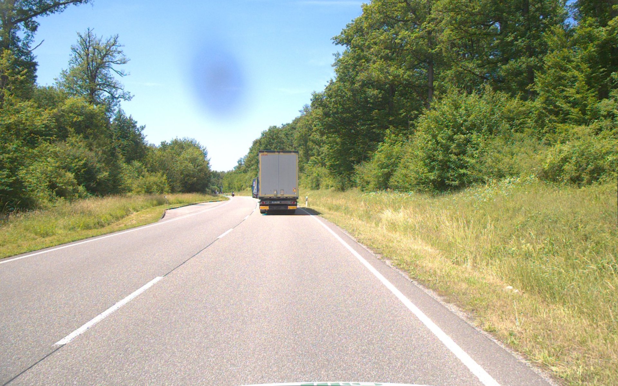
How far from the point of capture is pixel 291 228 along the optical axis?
69.2 feet

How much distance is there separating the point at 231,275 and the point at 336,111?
60.2 m

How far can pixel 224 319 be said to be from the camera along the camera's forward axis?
20.5ft

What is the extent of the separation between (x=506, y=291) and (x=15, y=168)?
25.2 m

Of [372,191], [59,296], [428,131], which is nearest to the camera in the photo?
[59,296]

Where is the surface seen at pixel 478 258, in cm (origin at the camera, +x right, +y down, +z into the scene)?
(364, 145, 1149)

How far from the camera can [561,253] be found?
32.3 ft

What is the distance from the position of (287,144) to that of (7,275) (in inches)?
931

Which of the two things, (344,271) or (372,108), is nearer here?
(344,271)

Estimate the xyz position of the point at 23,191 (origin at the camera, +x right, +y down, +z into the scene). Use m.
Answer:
(-16.77, 0.10, 29.93)

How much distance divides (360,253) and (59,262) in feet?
22.2

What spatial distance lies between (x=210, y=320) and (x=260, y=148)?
26.5 meters

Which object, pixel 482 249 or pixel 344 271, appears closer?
pixel 344 271

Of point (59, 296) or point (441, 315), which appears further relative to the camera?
point (59, 296)

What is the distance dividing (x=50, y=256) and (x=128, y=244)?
9.37 feet

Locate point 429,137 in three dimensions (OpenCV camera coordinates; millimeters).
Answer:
(6205, -2689, 27993)

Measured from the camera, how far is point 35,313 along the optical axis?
6.50 meters

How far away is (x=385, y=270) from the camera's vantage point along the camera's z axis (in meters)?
10.1

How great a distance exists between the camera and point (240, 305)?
6.95 meters

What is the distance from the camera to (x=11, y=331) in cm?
560

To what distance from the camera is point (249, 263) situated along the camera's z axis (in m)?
11.0

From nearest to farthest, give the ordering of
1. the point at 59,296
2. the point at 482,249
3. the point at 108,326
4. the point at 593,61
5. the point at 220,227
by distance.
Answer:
1. the point at 108,326
2. the point at 59,296
3. the point at 482,249
4. the point at 220,227
5. the point at 593,61

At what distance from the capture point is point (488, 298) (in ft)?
24.8
